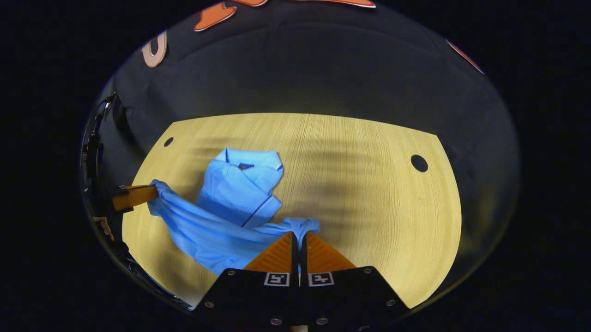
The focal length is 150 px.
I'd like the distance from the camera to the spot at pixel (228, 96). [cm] About 36.1 centimetres
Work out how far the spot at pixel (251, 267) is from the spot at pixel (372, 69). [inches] About 16.2 inches
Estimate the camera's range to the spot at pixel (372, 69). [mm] About 222 millimetres
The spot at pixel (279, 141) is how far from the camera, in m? About 0.382 metres
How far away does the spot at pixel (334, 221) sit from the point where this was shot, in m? About 0.244 metres
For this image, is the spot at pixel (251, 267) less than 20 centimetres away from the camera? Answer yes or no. Yes
